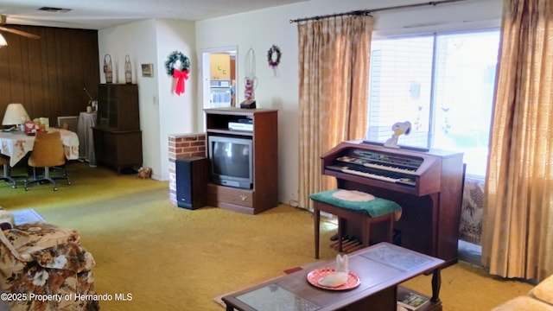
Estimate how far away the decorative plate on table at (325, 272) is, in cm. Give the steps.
Opposite edges: (306, 276), (360, 281)
True size: about 27.6 cm
Size in pixels = sqrt((360 - 306)^2 + (281 - 276)^2) = 54 px
Focal length: about 480 px
Depth = focal length * true size / size in pixels = 480 * 27.6 / 54 = 245.3 cm
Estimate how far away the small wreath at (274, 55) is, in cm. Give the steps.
Opposite edges: (276, 45), (271, 67)
True size: about 25.7 cm
Size in pixels = sqrt((276 - 271)^2 + (67 - 45)^2) = 23 px
Depth = focal length * true size / size in pixels = 480 * 25.7 / 23 = 536.3 cm
